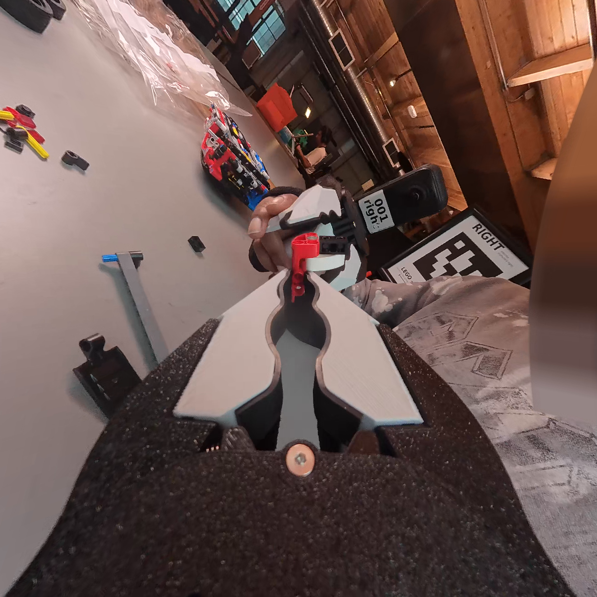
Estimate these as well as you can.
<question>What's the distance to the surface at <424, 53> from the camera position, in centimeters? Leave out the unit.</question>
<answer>301.0</answer>
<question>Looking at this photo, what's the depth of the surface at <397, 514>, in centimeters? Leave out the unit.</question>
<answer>4.4</answer>
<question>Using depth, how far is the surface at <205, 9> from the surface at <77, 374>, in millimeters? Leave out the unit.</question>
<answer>4826</answer>
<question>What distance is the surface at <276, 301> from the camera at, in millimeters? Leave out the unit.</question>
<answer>106</answer>
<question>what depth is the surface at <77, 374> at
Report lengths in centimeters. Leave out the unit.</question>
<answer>12.3</answer>
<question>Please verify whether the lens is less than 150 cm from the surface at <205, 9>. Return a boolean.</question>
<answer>False</answer>
